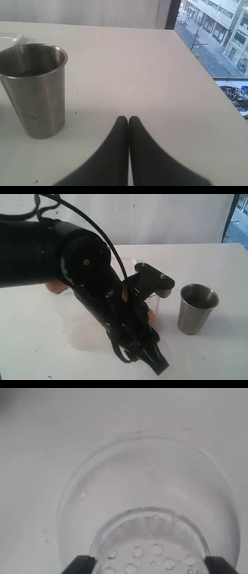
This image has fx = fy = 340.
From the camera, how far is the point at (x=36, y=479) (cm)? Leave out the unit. 26.6
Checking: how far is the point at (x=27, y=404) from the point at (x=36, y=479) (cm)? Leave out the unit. 5.9
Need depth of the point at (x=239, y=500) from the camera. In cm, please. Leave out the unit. 27.6
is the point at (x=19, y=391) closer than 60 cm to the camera Yes.
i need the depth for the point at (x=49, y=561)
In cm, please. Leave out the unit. 26.3
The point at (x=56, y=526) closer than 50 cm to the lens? Yes.
